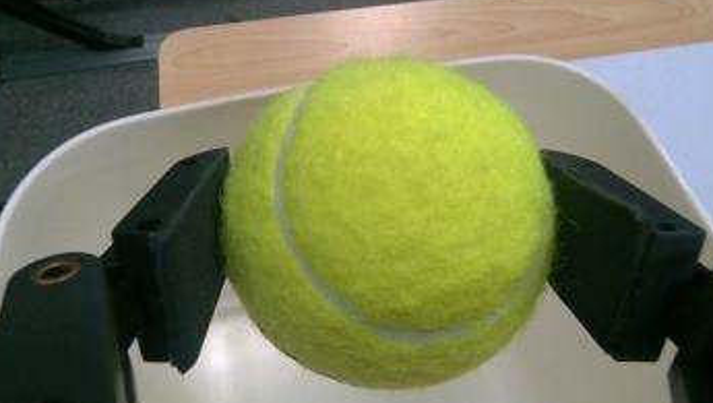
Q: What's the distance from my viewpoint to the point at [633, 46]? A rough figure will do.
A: Estimated at 0.38 meters.
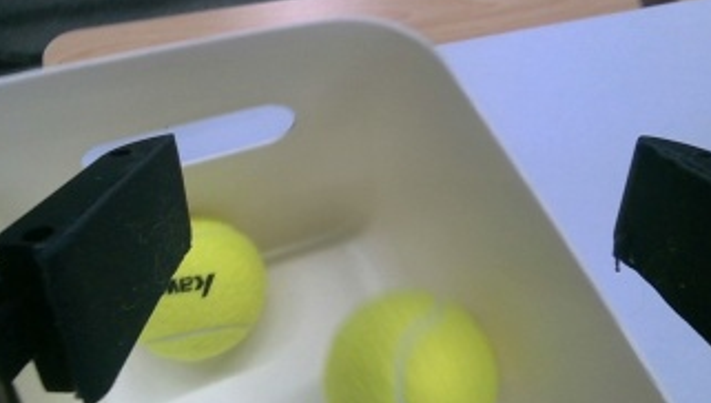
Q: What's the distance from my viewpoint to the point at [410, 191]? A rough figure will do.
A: Estimated at 0.22 meters.
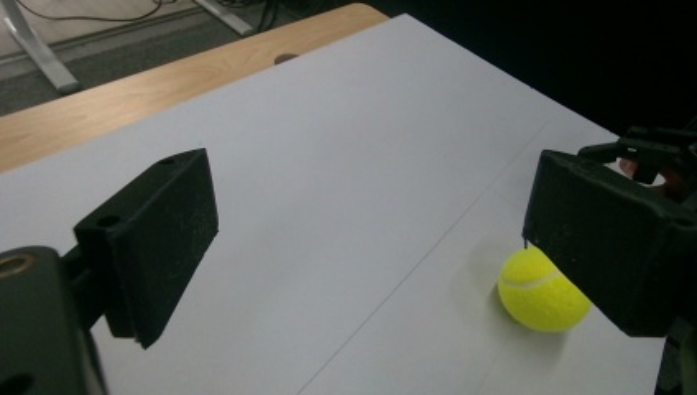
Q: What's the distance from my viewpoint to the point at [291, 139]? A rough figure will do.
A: Estimated at 0.38 meters.
